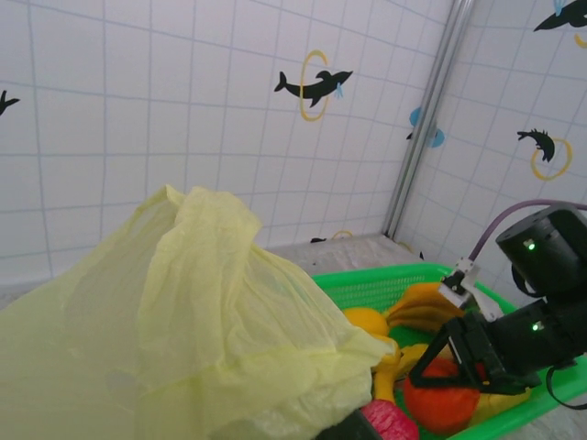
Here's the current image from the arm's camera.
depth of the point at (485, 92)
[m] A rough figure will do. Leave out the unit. 0.78
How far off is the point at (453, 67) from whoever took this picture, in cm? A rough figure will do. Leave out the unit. 83
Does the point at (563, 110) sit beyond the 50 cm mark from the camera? Yes
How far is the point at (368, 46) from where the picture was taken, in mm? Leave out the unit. 717
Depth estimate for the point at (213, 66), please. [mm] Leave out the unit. 568
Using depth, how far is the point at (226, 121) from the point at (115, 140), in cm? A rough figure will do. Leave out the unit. 18
